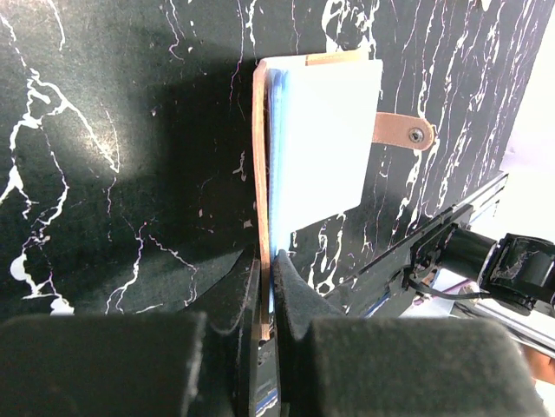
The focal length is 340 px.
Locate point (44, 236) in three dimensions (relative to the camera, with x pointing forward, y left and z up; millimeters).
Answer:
(120, 81, -9)

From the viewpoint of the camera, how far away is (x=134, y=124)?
129 millimetres

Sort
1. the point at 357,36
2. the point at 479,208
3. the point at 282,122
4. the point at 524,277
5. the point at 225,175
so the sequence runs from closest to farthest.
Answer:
the point at 282,122 → the point at 225,175 → the point at 357,36 → the point at 524,277 → the point at 479,208

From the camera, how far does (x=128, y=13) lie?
0.12 metres

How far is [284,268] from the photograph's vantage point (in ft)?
0.37

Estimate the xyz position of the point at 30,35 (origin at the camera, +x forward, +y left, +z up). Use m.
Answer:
(0.099, 0.071, 0.052)

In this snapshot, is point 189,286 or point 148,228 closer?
point 148,228

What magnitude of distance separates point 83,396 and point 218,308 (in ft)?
0.17

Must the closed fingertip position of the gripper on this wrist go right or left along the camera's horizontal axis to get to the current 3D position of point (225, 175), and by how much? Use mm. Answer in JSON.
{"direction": "left", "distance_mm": 21}

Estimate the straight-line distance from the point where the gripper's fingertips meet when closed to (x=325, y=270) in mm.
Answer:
136

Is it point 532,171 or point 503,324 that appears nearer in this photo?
point 532,171

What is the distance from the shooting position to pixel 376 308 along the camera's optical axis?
1.282ft

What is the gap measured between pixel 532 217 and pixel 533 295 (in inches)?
13.80

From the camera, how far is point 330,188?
21.5 cm

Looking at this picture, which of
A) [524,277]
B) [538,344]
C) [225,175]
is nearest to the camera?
[225,175]

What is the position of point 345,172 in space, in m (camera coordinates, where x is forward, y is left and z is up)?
(0.217, -0.047, 0.024)

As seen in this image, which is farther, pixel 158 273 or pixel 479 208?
pixel 479 208

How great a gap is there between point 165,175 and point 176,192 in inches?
0.39

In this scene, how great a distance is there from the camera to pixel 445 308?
26.57 inches

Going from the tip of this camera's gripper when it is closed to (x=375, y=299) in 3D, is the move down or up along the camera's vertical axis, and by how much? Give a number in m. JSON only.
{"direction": "down", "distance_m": 0.081}

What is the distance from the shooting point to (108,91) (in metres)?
0.12

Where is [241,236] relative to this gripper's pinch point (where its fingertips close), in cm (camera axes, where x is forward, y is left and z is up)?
(4.3, 1.5, 0.4)

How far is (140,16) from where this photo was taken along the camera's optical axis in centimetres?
11.8

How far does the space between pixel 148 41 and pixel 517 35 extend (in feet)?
1.61

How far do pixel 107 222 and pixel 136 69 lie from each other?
6.0cm

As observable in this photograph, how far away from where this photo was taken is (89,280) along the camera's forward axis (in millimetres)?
137

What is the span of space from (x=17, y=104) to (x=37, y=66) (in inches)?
0.52
